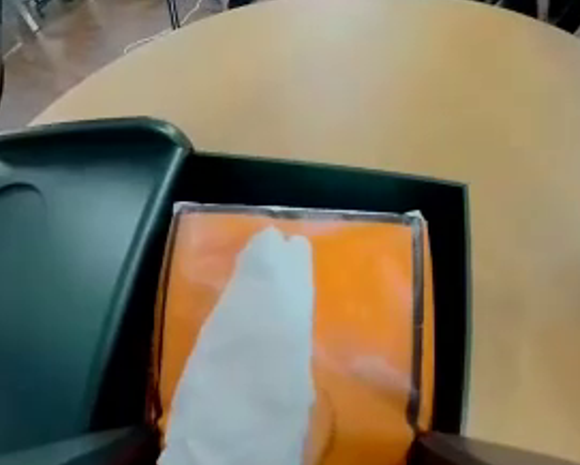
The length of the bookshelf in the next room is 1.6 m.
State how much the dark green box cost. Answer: I can't tell the price of the dark green box from the photo.
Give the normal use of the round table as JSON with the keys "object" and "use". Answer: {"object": "round table", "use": "holding things on its flat top"}
Which sits closer to the camera, point 206,217 or point 454,459, in this frame? Format: JSON Answer: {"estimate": "point 454,459"}
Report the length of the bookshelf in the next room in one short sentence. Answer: The bookshelf in the next room is 1.6 m long.
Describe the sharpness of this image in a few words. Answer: Somewhat blurry and soft
